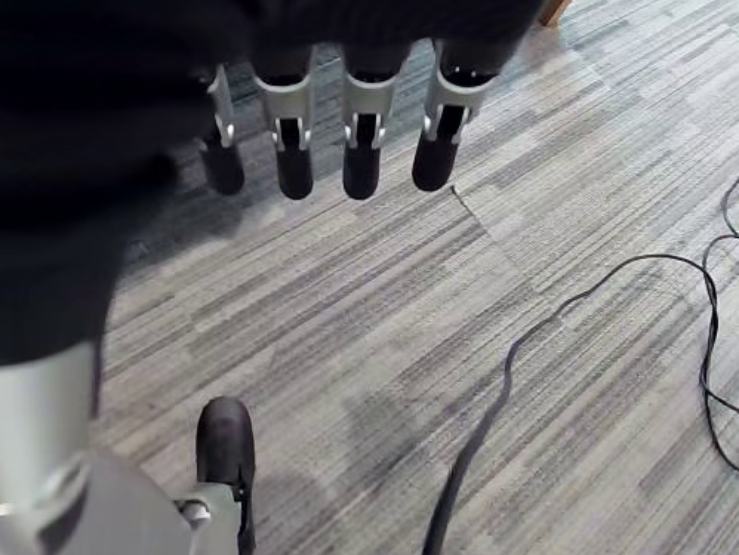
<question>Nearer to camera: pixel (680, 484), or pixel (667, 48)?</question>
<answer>pixel (680, 484)</answer>
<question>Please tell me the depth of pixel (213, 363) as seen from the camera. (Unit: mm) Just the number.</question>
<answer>591</answer>
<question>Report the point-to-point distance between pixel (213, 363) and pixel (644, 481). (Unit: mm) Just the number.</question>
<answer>611</answer>
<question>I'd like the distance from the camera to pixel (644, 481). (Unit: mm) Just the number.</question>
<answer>652</answer>
